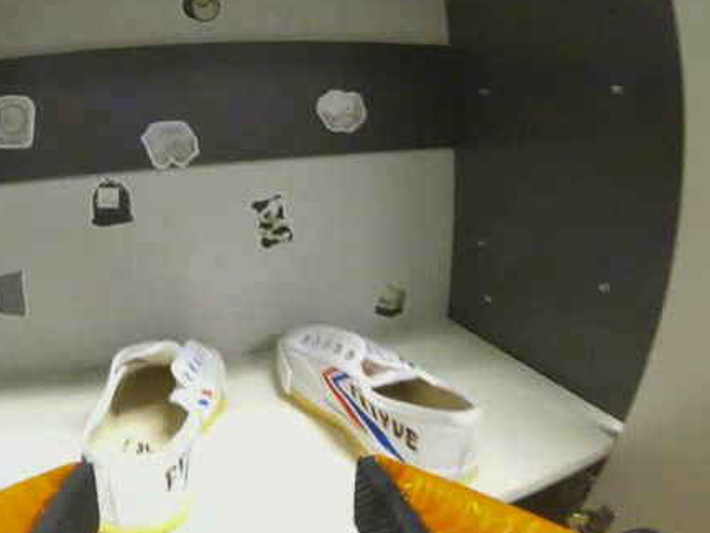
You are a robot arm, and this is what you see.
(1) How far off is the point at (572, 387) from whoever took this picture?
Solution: In camera coordinates, the point at (572, 387) has a depth of 40.2 centimeters.
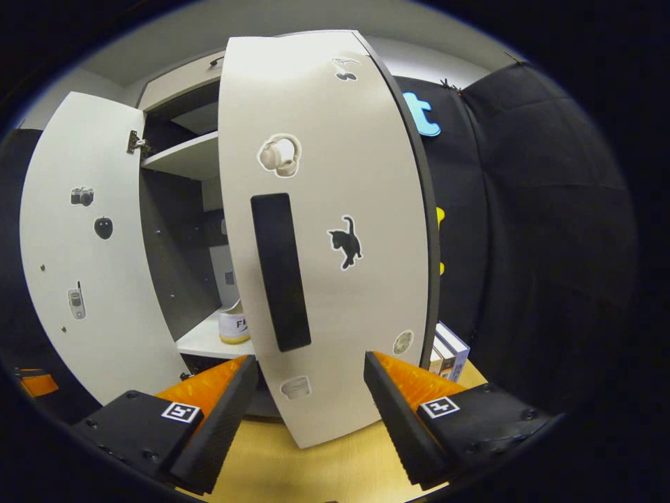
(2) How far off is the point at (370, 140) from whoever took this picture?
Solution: In camera coordinates, the point at (370, 140) has a depth of 25.7 centimeters.
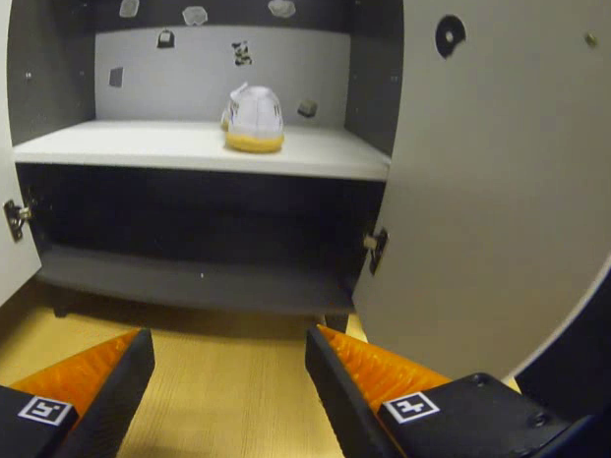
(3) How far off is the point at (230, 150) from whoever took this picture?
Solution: In camera coordinates, the point at (230, 150) has a depth of 32.0 centimeters.
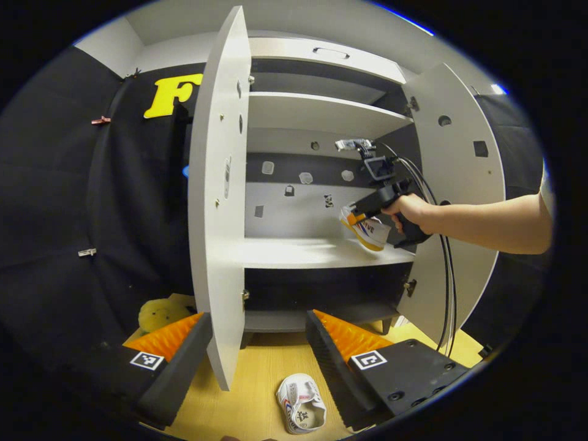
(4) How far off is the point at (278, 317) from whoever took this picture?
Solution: In camera coordinates, the point at (278, 317) has a depth of 46.3 centimeters.
